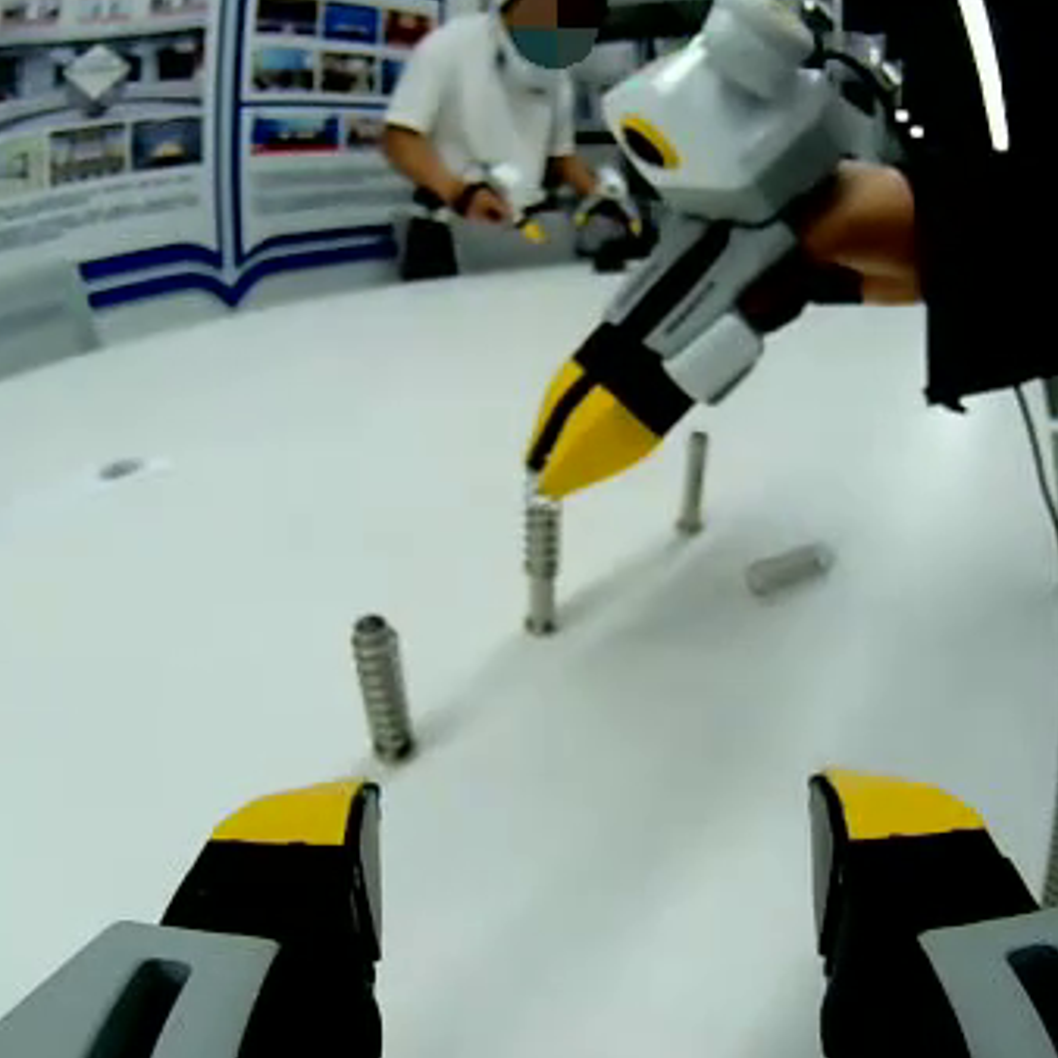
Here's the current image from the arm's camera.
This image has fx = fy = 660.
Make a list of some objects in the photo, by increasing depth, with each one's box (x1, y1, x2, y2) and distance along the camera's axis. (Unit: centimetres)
silver metal spring: [351, 614, 416, 764], 19.5 cm
silver metal spring: [523, 498, 560, 635], 26.9 cm
silver metal rod: [745, 545, 833, 598], 32.5 cm
silver metal rod: [676, 432, 707, 535], 37.8 cm

